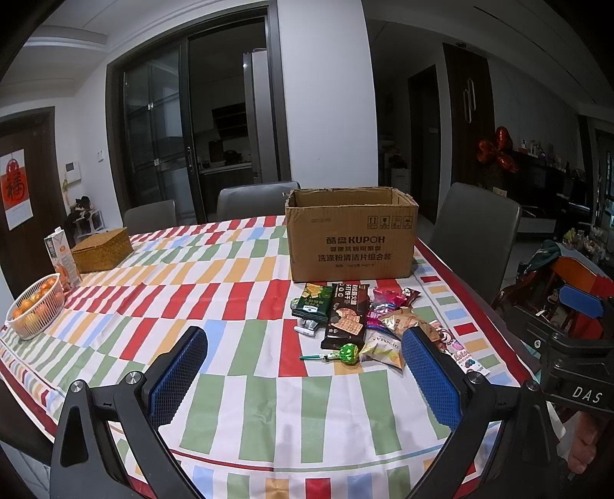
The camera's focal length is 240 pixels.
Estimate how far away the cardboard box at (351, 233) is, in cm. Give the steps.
Physical size ≈ 22.7 cm
Edge pixels: (287, 236), (416, 231)
Size in the image = √((416 - 287)² + (236 - 231)²) = 129 px
Depth = focal length · physical size / size in the image = 240 · 22.7 / 129 = 42.2 cm
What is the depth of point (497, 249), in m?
0.581
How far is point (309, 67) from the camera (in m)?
1.140
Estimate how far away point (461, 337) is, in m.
0.282
